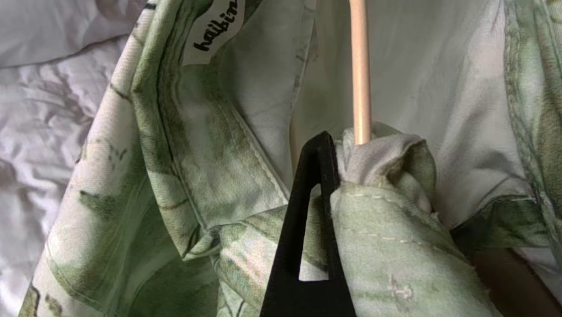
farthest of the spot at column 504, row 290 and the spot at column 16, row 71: the spot at column 504, row 290
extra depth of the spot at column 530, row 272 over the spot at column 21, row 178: 613 millimetres
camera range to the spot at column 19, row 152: 628 millimetres
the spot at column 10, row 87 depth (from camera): 741 millimetres
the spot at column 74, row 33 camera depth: 826 millimetres
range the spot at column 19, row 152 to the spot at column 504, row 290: 1274 millimetres
